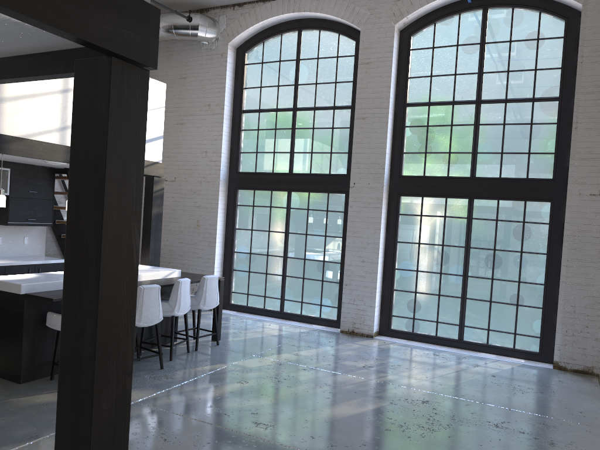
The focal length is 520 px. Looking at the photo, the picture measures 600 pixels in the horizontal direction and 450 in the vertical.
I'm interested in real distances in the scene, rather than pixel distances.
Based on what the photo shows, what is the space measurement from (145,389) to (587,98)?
20.7ft

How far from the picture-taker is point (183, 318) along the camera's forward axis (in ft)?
27.7

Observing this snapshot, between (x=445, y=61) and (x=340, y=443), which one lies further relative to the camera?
(x=445, y=61)

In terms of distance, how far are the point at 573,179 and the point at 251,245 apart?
5.19 meters

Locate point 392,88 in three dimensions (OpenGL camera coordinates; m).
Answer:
(1.40, 2.19, -7.89)

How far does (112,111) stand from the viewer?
5.08ft

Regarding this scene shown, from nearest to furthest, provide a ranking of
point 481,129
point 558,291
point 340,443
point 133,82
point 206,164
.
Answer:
point 133,82 → point 340,443 → point 558,291 → point 481,129 → point 206,164

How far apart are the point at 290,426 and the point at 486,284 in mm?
4278

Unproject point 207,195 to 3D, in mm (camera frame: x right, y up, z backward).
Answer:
(-1660, 677, -9346)

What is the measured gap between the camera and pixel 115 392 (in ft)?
5.38

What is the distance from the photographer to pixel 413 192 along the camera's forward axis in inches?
312

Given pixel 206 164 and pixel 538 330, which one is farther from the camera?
pixel 206 164

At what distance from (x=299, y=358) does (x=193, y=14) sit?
618cm

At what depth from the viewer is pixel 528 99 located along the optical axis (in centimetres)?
723

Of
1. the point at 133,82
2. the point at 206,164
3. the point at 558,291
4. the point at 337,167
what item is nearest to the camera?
the point at 133,82

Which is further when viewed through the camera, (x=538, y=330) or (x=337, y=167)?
(x=337, y=167)

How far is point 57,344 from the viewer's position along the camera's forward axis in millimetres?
5128

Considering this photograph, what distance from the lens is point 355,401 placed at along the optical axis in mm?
5071

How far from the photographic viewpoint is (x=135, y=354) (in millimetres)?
6213

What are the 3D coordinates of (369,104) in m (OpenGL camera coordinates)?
(1.07, 1.98, -7.97)

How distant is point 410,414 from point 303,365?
1.70 meters

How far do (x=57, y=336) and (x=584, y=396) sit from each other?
18.4ft

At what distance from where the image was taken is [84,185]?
1.58 metres
